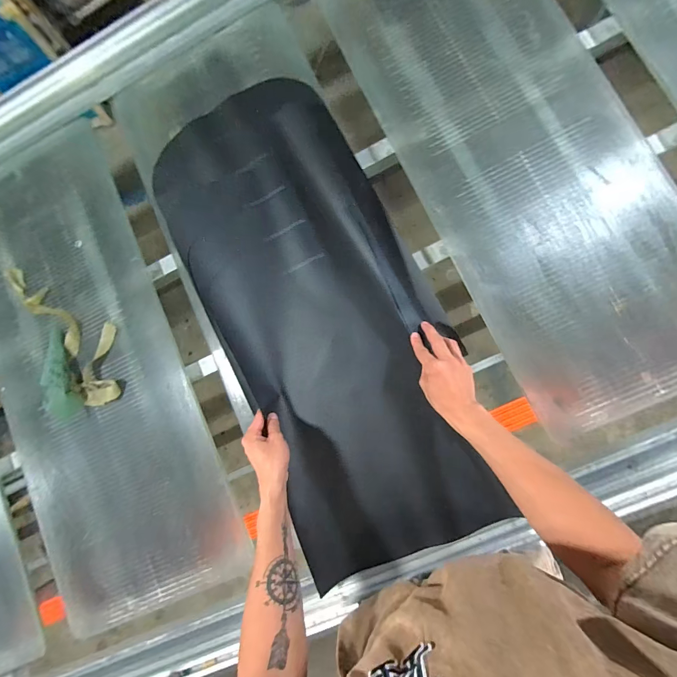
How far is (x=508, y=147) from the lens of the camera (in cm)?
63.6

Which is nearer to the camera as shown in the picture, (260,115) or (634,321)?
(634,321)

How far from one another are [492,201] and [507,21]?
0.380 m

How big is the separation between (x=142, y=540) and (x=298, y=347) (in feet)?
1.731

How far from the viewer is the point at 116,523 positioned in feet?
2.253

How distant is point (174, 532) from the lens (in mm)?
680

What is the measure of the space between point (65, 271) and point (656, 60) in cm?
130.6

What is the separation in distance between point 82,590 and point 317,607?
0.522 metres

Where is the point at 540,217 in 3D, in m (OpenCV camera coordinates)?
(0.381, -0.229, 0.615)

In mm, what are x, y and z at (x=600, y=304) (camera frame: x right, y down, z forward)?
(475, -61, 590)

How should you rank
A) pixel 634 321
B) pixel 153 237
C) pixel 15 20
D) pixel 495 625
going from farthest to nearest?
pixel 15 20 > pixel 153 237 > pixel 634 321 > pixel 495 625

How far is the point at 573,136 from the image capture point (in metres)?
0.617

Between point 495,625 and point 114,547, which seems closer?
point 495,625

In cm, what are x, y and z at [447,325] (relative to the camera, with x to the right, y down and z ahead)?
(20.8, -2.5, 62.2)

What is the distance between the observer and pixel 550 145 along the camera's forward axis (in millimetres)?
624

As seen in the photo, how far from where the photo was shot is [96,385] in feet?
2.346

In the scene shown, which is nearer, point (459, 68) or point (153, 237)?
point (459, 68)

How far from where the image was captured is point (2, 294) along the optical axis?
2.552 feet

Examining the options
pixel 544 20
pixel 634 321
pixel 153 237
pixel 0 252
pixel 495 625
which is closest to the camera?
pixel 495 625

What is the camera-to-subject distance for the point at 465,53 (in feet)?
2.182

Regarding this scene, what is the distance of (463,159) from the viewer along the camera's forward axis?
0.646 m

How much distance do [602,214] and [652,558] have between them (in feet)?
1.858

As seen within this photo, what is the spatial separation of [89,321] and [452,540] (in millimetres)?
884
